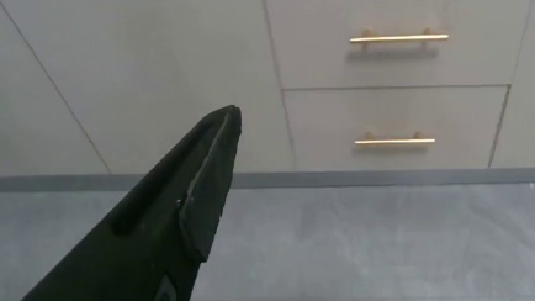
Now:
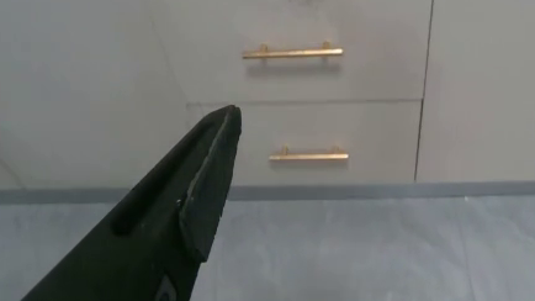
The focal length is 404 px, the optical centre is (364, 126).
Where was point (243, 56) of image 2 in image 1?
[349, 41]
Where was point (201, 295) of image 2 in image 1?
[281, 275]
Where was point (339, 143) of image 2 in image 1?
[422, 129]
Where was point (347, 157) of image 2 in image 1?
[433, 141]
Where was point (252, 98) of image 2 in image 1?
[348, 82]
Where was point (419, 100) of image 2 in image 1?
[507, 86]
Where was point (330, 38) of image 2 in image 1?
[432, 25]
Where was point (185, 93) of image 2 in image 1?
[283, 78]
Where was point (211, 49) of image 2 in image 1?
[317, 35]
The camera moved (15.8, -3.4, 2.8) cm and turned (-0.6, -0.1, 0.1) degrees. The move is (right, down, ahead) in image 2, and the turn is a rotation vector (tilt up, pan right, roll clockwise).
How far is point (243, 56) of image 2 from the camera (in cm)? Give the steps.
In image 1: (349, 41)
Lens distortion: small
Corrected for the turn = (349, 41) rotated by (0.6, 0.1, -0.1) degrees = (350, 37)
Shift in x = 350 - 243 = 107 px
Pixels from centre = 350 - 364 = -14 px
Depth = (focal length · move right - pixels from centre · move ahead) / shift = (404 · 15.8 - (-14) · 2.8) / 107 = (6383.2 - (-39.2)) / 107 = 6422.4 / 107 = 60.0 cm
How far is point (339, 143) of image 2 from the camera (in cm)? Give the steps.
In image 1: (422, 129)
Lens distortion: small
Corrected for the turn = (422, 129) rotated by (0.6, 0.1, -0.1) degrees = (423, 125)
Shift in x = 423 - 339 = 84 px
Pixels from centre = 423 - 364 = 59 px
Depth = (focal length · move right - pixels from centre · move ahead) / shift = (404 · 15.8 - 59 · 2.8) / 84 = (6383.2 - 165.2) / 84 = 6218 / 84 = 74.0 cm
